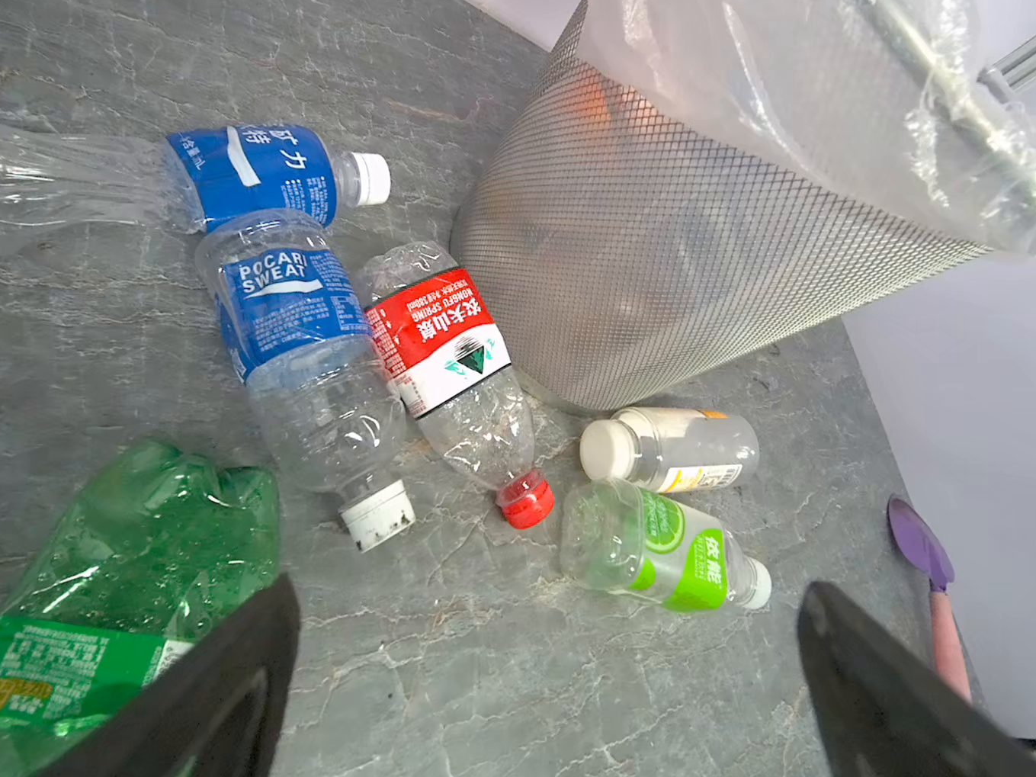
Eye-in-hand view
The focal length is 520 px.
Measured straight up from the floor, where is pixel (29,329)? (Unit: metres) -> 0.000 meters
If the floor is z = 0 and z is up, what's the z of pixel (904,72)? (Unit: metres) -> 0.274 meters
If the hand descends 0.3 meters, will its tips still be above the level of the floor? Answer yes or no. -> no
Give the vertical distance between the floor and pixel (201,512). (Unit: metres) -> 0.044 meters
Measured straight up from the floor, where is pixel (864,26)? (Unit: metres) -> 0.273 meters
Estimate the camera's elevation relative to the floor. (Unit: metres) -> 0.292 meters
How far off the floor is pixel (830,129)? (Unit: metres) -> 0.251 meters
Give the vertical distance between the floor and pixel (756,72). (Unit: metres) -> 0.245 meters
